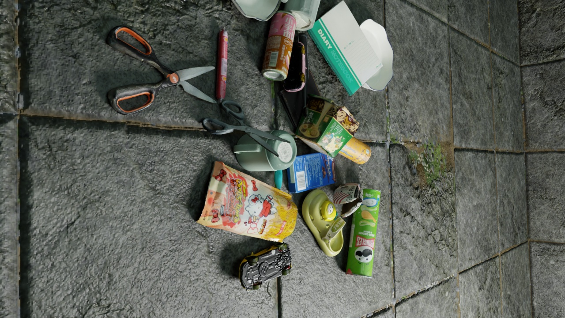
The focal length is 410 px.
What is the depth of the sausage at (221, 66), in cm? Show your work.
Edge pixels: (224, 29), (220, 102)
True size across the line of sight ≈ 14.7 cm
Apparent size = √((224 - 220)² + (102 - 29)²) = 73 px
Depth = focal length × true size / apparent size = 410 × 14.7 / 73 = 82.6 cm
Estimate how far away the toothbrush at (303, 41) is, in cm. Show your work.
Edge pixels: (301, 33), (303, 114)
True size across the line of sight ≈ 19.1 cm
Apparent size = √((303 - 301)² + (114 - 33)²) = 81 px
Depth = focal length × true size / apparent size = 410 × 19.1 / 81 = 96.7 cm
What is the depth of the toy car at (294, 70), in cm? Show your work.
Edge pixels: (302, 43), (289, 92)
True size across the line of sight ≈ 11.7 cm
Apparent size = √((302 - 289)² + (92 - 43)²) = 51 px
Depth = focal length × true size / apparent size = 410 × 11.7 / 51 = 94.1 cm
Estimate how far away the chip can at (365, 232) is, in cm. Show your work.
Edge pixels: (368, 188), (358, 275)
True size across the line of sight ≈ 23.5 cm
Apparent size = √((368 - 358)² + (275 - 188)²) = 88 px
Depth = focal length × true size / apparent size = 410 × 23.5 / 88 = 109.5 cm
